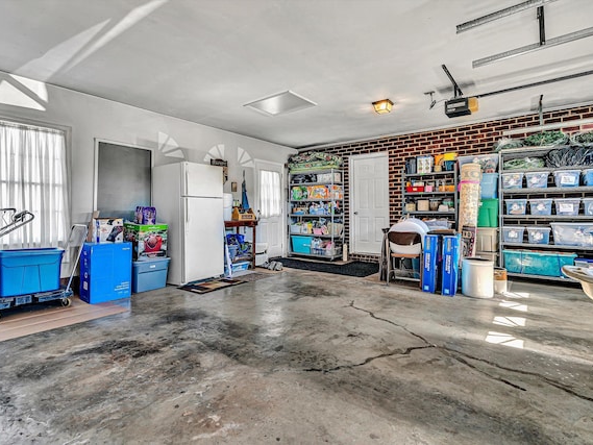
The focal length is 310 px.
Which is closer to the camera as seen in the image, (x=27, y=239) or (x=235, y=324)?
(x=235, y=324)

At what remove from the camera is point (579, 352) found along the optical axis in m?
2.54

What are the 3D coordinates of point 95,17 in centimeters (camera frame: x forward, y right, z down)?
(267, -174, -177)

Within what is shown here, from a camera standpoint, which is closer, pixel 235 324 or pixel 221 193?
pixel 235 324

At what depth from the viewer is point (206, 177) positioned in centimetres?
504

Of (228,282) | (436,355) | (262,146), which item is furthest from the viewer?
(262,146)

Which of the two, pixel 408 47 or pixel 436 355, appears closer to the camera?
pixel 436 355

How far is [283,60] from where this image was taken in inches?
137

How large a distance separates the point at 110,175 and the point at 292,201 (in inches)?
169

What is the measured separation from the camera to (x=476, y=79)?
4.05 meters

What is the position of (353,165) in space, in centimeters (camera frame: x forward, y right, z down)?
(742, 134, -135)

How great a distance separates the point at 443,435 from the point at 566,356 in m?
1.60

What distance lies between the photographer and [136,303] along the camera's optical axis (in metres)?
3.87

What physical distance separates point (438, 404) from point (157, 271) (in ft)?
13.2

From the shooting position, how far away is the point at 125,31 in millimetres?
2895

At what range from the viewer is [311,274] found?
5751mm

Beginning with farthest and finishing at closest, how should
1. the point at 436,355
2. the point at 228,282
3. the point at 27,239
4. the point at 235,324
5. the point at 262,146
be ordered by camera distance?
the point at 262,146 > the point at 228,282 > the point at 27,239 > the point at 235,324 > the point at 436,355

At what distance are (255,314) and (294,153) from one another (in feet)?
18.1

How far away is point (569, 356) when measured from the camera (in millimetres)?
2459

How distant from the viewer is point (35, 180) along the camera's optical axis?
392 centimetres

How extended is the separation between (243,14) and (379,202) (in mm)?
5111

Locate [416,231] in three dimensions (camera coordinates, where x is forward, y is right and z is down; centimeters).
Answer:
(467, 176, 14)

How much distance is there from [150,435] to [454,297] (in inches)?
151
